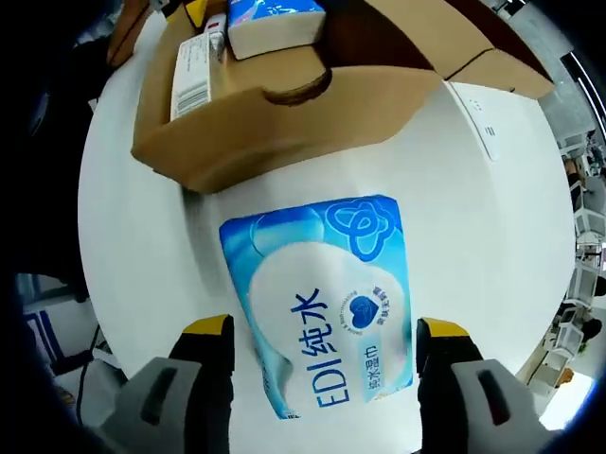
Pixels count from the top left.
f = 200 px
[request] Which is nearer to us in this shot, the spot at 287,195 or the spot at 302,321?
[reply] In the comparison between the spot at 287,195 and the spot at 302,321, the closer to the camera is the spot at 302,321.
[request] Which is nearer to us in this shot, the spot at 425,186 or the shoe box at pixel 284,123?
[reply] In the comparison between the spot at 425,186 and the shoe box at pixel 284,123, the closer to the camera is the shoe box at pixel 284,123.
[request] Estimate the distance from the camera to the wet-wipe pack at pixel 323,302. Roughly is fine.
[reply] The distance from the camera to the wet-wipe pack at pixel 323,302 is 83 millimetres.
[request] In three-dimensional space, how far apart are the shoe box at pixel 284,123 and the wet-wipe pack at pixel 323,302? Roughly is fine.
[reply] A string stretched from the shoe box at pixel 284,123 to the wet-wipe pack at pixel 323,302 would measure 84 millimetres.
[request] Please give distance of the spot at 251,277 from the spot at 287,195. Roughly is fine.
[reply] The spot at 251,277 and the spot at 287,195 are 81 millimetres apart.
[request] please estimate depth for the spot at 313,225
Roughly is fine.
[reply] From the lens, the spot at 313,225 is about 87 millimetres away.
